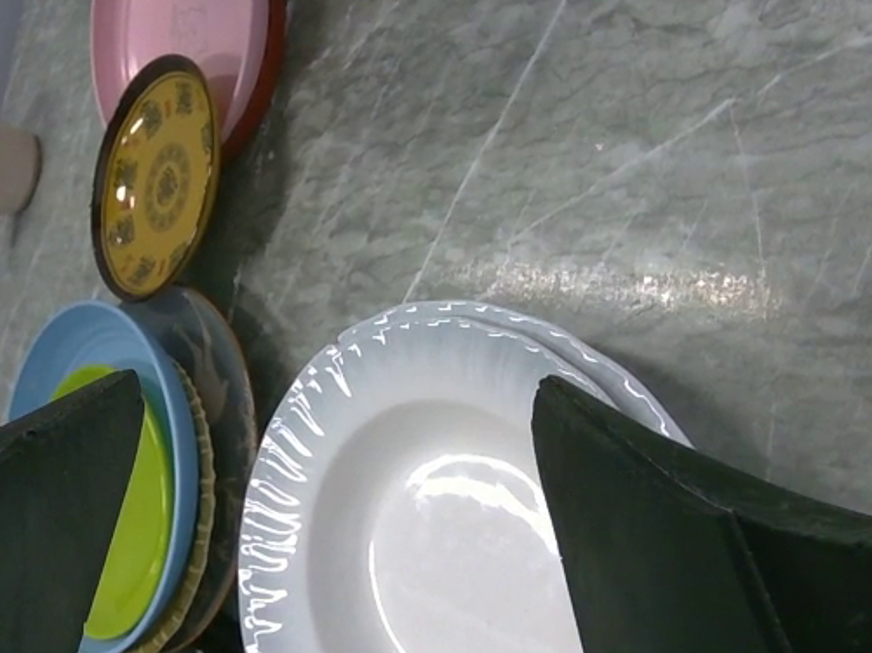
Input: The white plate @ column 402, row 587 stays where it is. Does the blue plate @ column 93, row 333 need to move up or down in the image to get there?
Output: Down
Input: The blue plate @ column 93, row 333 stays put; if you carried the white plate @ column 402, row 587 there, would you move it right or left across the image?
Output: Left
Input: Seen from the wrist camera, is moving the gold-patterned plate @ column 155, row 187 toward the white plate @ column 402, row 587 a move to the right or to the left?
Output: Right
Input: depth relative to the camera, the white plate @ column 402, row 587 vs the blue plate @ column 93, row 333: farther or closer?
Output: Closer
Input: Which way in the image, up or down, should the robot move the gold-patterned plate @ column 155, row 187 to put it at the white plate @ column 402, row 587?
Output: Down
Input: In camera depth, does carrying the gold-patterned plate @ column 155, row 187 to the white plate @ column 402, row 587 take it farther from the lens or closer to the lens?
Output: Closer
